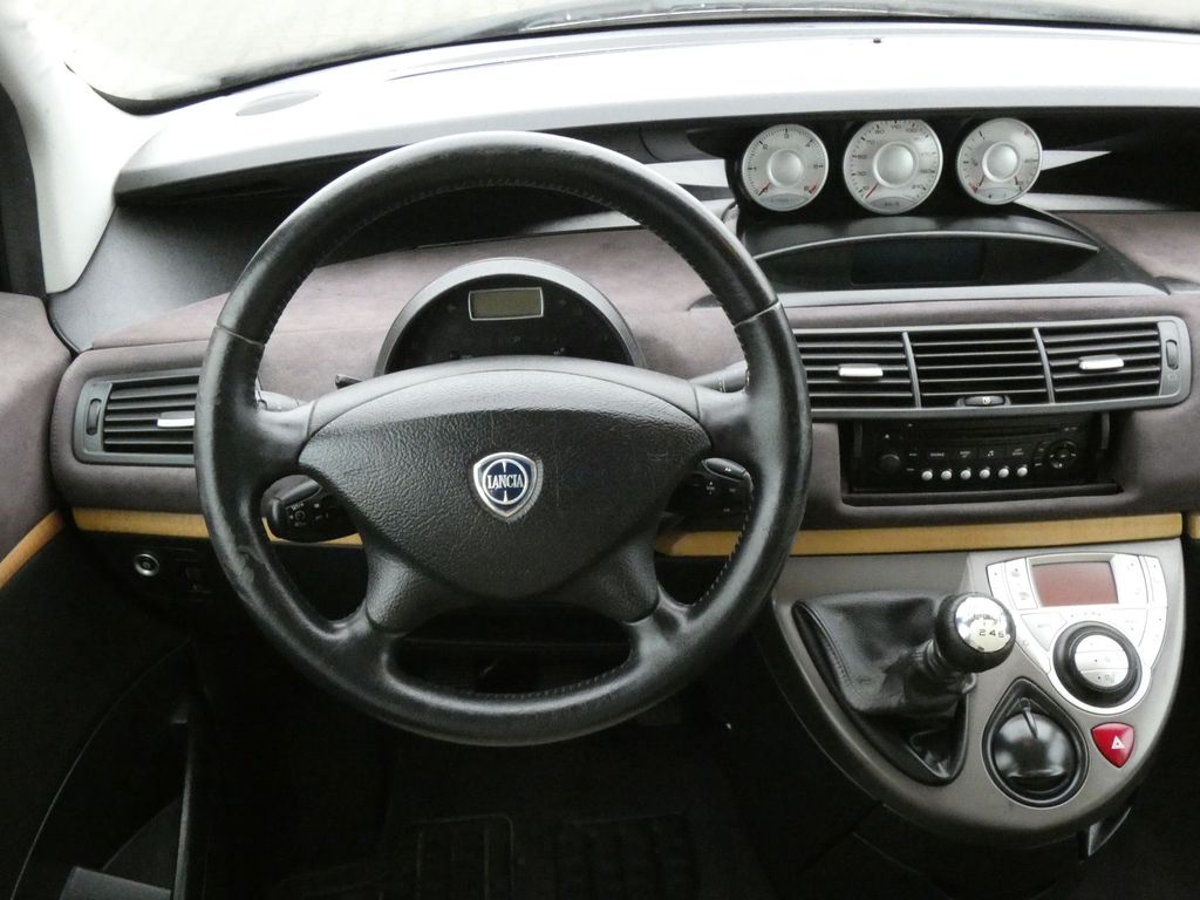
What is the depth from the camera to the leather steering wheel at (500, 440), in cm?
80.4
